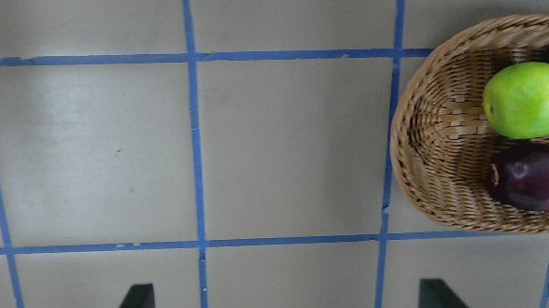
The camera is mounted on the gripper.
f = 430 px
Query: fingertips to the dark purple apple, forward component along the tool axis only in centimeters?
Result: I'd say 32cm.
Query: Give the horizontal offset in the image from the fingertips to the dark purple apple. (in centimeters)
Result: Something like 28cm right.
